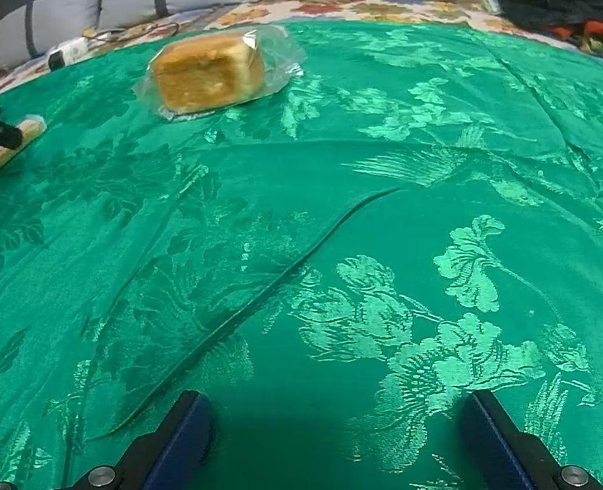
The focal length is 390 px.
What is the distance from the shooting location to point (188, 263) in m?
0.166

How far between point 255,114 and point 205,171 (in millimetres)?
71

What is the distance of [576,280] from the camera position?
13.9 centimetres

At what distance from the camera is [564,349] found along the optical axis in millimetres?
119

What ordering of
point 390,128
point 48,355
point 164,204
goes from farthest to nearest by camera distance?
point 390,128 > point 164,204 > point 48,355

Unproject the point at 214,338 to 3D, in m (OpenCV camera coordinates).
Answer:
(-0.032, 0.033, 0.138)

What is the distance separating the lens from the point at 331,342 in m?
0.133

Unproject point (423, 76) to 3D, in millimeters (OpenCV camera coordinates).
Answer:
(100, -147, 302)

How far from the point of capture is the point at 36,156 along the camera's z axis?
0.280 metres

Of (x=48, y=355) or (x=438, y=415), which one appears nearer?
(x=438, y=415)

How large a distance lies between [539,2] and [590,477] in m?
1.137

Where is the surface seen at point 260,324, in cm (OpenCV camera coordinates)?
(-1.5, 2.9, 14.0)

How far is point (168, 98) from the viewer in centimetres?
26.2

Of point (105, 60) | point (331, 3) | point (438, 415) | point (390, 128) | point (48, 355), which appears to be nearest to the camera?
point (438, 415)

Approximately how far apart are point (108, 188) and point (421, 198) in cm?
18.0

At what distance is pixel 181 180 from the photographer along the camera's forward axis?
0.213 m

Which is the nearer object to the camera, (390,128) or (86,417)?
(86,417)

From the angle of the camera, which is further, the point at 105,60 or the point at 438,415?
the point at 105,60

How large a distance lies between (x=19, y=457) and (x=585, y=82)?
54.2 centimetres

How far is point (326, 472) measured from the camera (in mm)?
101

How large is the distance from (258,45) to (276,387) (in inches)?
9.27

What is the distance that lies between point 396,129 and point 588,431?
0.197m

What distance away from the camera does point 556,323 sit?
12.7 centimetres
